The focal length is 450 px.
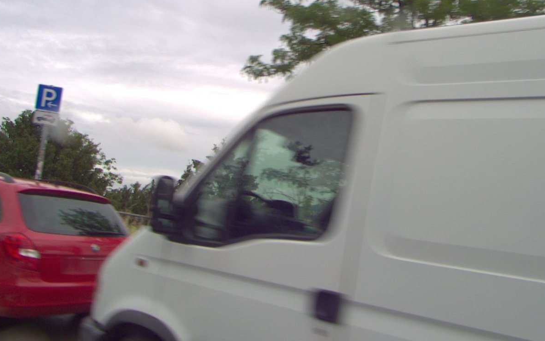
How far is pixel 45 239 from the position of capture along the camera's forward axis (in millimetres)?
4136

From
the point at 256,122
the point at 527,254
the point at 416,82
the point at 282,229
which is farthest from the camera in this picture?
the point at 256,122

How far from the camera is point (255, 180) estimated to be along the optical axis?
2.43m

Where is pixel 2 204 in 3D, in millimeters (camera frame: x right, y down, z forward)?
(-2535, 307, 4295)

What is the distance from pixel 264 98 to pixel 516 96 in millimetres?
1161

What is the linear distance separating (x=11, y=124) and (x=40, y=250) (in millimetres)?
21549

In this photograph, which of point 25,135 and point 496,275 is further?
point 25,135

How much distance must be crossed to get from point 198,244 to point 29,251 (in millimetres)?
2421

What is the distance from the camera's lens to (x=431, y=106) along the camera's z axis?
1.94 metres

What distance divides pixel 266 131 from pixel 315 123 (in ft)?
0.90

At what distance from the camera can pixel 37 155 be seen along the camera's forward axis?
21289 mm

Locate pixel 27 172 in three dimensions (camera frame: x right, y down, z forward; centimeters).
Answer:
(-1170, 13, 2199)

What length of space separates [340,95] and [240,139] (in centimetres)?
58

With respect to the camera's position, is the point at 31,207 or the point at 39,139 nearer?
the point at 31,207

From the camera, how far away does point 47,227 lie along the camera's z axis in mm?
4124

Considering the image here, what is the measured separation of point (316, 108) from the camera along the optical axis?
221cm

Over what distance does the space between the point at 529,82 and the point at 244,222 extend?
146cm

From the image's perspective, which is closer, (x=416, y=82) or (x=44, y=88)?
(x=416, y=82)

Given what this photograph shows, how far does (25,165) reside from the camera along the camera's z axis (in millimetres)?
21478

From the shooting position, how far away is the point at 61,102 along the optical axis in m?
7.79

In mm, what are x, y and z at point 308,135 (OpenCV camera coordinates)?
(187, -171, 2361)

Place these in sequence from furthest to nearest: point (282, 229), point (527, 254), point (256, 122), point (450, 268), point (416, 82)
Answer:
point (256, 122)
point (282, 229)
point (416, 82)
point (450, 268)
point (527, 254)

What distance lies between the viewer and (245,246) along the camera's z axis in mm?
2208
